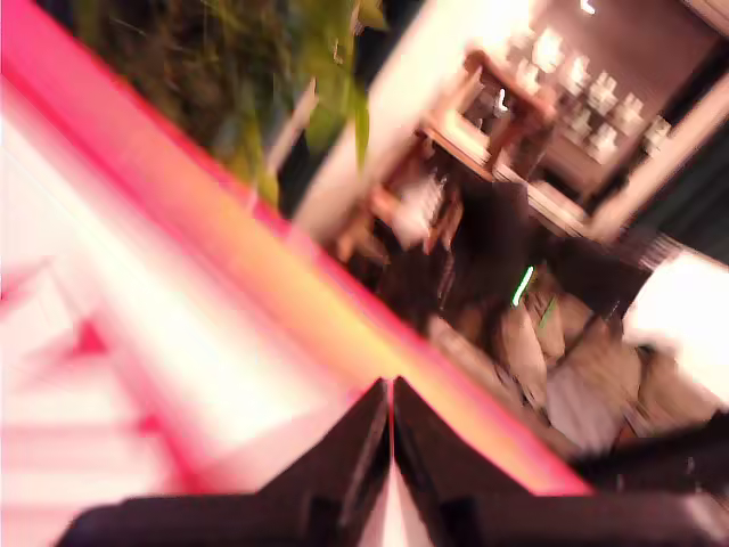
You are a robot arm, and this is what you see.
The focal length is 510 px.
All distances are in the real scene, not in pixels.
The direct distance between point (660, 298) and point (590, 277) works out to 5.7 cm.
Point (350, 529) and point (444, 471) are 1.8 cm apart.
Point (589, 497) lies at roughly 5.7 cm from the camera.
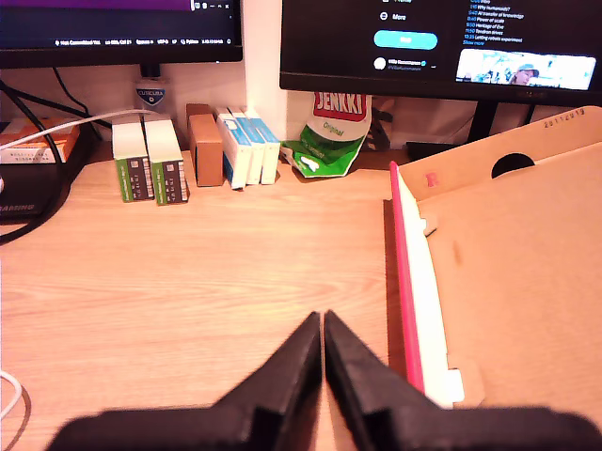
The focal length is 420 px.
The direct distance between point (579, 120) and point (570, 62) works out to 10.9 cm.
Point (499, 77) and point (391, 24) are 13.7 cm apart.
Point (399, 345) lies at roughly 30.3 cm from the camera.
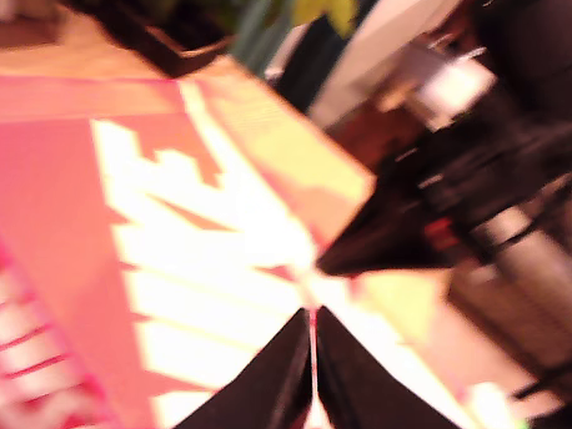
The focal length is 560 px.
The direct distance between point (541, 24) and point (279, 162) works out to 39.6 cm.
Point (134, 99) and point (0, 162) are 11.7 cm apart.
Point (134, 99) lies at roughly 38.7 cm from the camera.
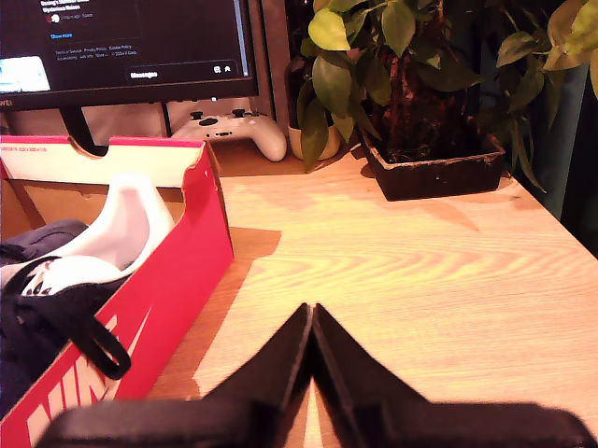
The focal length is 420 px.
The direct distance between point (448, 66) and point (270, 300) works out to 28.0 cm.
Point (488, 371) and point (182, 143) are 26.1 cm apart.
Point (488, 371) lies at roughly 26.1 cm from the camera.
